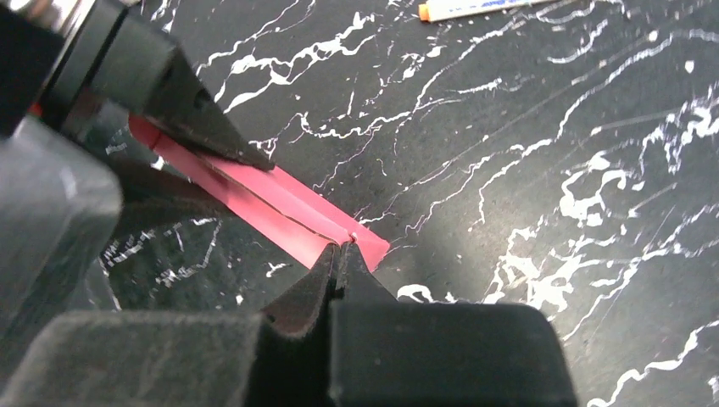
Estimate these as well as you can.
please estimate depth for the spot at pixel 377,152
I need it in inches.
Roughly 9.8 in from the viewpoint.
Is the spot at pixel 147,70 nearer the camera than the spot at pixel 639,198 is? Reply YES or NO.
YES
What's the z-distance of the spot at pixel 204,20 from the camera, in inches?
11.8 in from the camera.
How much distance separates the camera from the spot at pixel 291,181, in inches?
It's 7.9 in away.
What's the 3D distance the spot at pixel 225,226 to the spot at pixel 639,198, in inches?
Roughly 10.5 in.
